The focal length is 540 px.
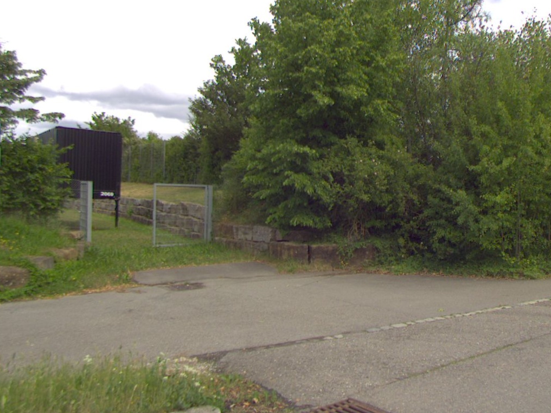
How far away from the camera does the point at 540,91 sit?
39.9 feet

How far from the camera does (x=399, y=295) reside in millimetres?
9778

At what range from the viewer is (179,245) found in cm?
1631

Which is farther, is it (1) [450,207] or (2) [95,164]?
(2) [95,164]

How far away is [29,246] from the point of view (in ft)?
37.9

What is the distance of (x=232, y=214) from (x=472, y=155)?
7.68 m

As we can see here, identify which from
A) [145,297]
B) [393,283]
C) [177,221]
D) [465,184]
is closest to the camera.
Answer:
[145,297]

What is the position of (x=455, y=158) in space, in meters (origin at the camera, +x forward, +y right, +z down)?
(13.00, 4.49, -1.15)

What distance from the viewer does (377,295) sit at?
9826mm

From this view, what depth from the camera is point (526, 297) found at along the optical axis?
9.06 metres

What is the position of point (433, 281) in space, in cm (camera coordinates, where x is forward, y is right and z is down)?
(1157, 347, 157)

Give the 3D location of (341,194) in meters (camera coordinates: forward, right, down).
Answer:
(14.46, 1.80, -0.32)

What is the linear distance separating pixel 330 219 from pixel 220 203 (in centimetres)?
514

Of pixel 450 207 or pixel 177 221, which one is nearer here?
pixel 450 207

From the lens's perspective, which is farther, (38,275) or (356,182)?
(356,182)

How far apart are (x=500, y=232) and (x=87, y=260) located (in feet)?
33.7

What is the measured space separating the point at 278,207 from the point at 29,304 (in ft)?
22.3

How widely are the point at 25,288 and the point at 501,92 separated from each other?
35.4 ft

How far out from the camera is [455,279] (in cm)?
1157

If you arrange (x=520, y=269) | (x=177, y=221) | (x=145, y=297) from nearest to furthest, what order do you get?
(x=145, y=297)
(x=520, y=269)
(x=177, y=221)

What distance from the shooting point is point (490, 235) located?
40.2ft

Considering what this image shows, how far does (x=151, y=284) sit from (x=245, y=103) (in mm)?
5965

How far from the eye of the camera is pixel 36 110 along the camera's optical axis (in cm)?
1145
